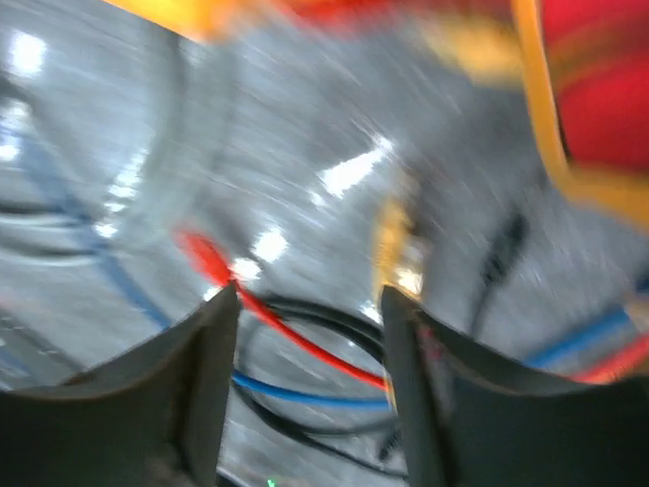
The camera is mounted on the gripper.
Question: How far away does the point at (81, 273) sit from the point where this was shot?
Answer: 270 mm or so.

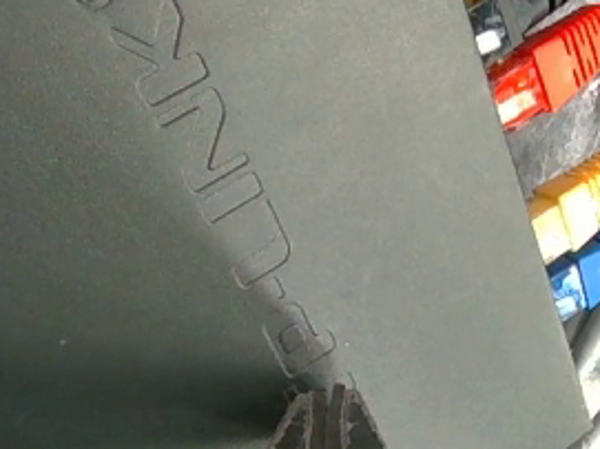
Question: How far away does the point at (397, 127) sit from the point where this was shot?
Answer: 144 mm or so.

